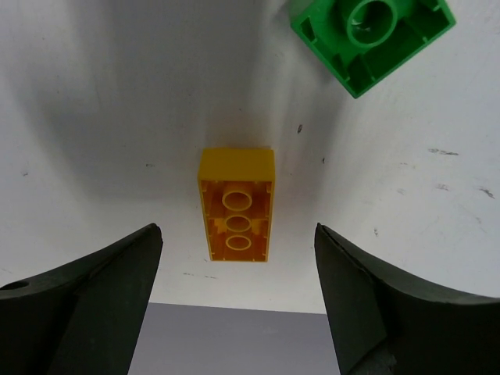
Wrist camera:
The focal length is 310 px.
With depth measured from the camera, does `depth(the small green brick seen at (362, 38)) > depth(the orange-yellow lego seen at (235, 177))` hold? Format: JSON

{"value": "no"}

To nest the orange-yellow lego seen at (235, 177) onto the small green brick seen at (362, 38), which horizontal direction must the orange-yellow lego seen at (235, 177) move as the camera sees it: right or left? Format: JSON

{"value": "right"}

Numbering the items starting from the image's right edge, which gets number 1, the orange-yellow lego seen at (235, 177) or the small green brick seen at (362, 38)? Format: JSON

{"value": "the small green brick"}

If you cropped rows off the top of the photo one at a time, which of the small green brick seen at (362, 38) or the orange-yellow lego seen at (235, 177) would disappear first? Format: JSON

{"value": "the small green brick"}

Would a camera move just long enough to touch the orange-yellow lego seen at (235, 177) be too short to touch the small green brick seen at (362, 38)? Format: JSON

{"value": "no"}

